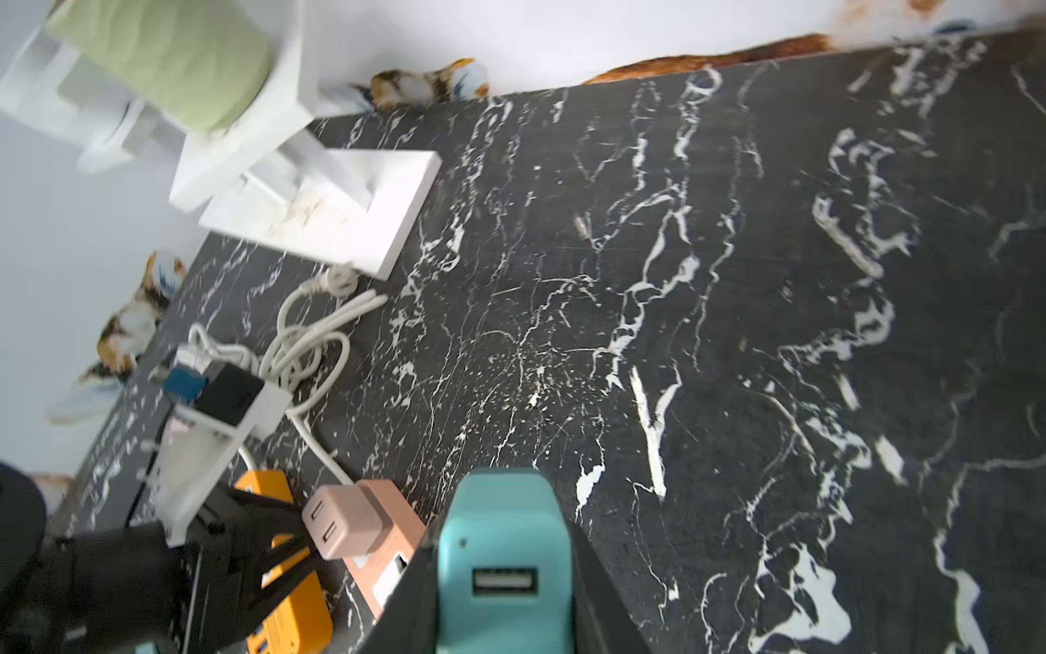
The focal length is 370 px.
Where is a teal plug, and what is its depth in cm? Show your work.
Location: (506, 552)
Opposite edges: (438, 561), (572, 561)
Apparent size = 572 - 438 = 134 px
Physical size: about 2.7 cm
Depth = focal length * physical size / apparent size = 370 * 2.7 / 134 = 7.5 cm
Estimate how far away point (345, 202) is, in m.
0.450
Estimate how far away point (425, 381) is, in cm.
34.2
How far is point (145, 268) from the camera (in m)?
0.625
